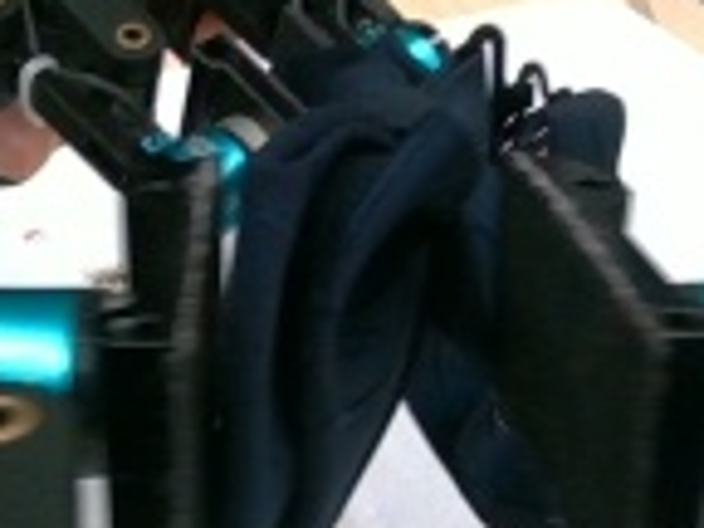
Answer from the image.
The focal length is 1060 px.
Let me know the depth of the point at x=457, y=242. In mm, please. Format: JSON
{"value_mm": 119}
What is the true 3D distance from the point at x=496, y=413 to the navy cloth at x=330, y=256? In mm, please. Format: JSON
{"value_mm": 26}
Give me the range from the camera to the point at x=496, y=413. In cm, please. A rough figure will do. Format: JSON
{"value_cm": 12}
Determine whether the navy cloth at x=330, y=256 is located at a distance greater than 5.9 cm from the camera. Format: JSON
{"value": true}
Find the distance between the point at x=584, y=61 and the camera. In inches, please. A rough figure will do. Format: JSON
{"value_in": 23}
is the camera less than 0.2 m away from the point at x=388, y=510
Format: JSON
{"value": false}
